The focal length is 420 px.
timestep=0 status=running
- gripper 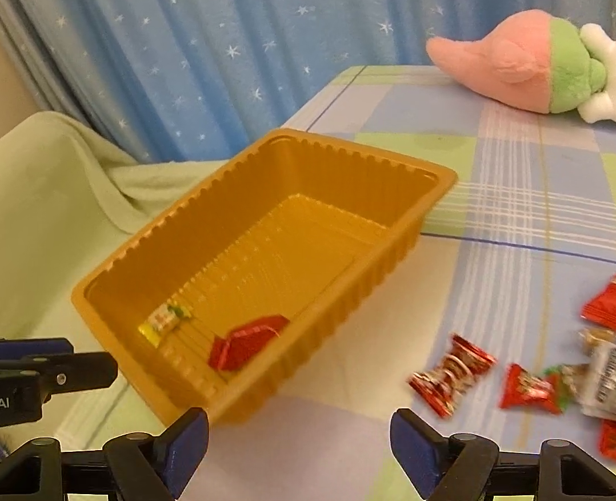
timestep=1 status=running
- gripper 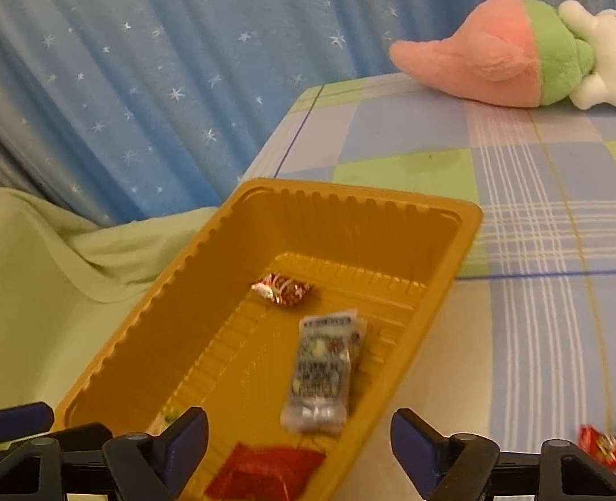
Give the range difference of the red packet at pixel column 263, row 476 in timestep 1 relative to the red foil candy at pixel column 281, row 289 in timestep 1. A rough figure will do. -12 cm
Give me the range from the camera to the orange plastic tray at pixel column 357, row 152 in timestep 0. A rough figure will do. 38 cm
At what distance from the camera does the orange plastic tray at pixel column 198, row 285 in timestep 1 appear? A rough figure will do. 34 cm
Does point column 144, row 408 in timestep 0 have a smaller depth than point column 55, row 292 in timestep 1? Yes
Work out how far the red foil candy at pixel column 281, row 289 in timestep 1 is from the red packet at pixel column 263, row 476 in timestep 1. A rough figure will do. 16 cm
